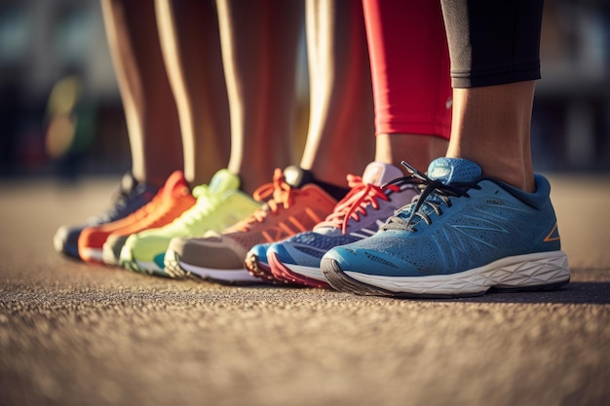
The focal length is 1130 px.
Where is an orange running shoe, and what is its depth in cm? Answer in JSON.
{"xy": [254, 229], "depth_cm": 140.8}
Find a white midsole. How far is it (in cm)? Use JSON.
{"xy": [480, 276], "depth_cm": 121.8}
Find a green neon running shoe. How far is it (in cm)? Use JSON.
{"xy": [190, 223], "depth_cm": 149.6}
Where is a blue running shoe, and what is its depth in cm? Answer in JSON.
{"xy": [458, 239], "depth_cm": 121.8}
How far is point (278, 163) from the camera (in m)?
1.581
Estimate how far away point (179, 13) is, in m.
1.712
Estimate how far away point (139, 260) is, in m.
1.459
